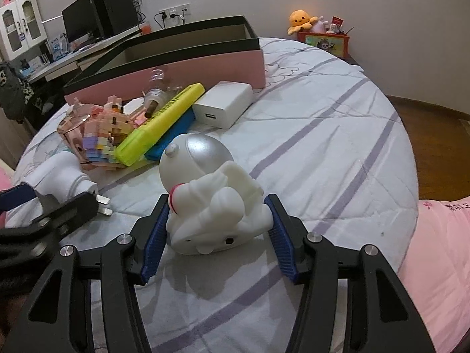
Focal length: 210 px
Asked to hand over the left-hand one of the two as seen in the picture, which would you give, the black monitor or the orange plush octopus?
the black monitor
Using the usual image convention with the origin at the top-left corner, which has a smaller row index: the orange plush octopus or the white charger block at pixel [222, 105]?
the orange plush octopus
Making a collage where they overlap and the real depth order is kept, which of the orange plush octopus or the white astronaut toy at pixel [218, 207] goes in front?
the white astronaut toy
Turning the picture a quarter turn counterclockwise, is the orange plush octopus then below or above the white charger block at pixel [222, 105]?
above
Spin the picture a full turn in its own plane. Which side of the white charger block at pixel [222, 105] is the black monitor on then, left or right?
left
